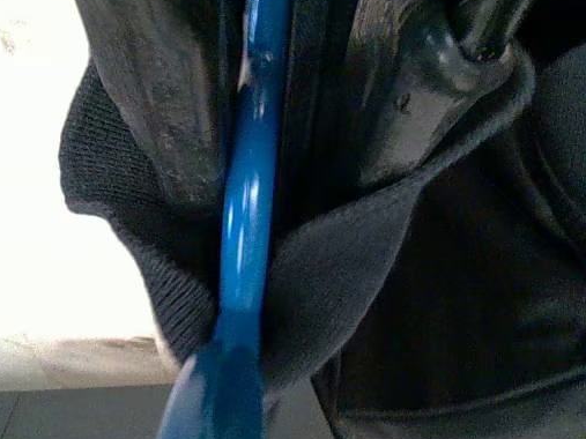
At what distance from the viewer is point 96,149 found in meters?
0.08

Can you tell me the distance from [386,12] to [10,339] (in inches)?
43.53

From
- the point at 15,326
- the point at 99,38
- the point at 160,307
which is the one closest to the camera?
the point at 99,38

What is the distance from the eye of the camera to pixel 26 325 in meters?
0.92

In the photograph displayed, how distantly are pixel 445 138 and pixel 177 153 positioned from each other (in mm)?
39

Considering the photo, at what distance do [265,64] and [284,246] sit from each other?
1.28 inches

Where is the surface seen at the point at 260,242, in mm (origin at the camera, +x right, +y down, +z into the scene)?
(-5, 4, 79)

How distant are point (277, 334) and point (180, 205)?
3.0 centimetres

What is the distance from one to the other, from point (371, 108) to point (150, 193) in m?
0.04

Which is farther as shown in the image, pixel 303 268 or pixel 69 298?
pixel 69 298

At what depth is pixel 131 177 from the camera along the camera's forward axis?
0.267 ft

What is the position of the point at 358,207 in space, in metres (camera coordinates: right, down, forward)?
(0.010, -0.002, 0.075)

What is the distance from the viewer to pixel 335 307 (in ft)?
0.29

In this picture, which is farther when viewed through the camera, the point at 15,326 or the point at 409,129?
the point at 15,326

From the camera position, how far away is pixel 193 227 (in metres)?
0.09

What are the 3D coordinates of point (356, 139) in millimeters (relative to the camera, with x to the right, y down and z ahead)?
(9, -12, 70)

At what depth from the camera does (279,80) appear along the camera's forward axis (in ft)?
0.27

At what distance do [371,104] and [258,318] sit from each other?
4.1 cm

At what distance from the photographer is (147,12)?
0.170 feet

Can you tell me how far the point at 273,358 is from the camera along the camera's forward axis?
0.09 m

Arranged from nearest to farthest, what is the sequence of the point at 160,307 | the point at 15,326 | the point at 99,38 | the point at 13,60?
the point at 99,38
the point at 160,307
the point at 13,60
the point at 15,326

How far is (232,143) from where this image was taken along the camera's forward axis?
78 millimetres

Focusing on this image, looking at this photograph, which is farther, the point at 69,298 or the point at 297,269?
the point at 69,298
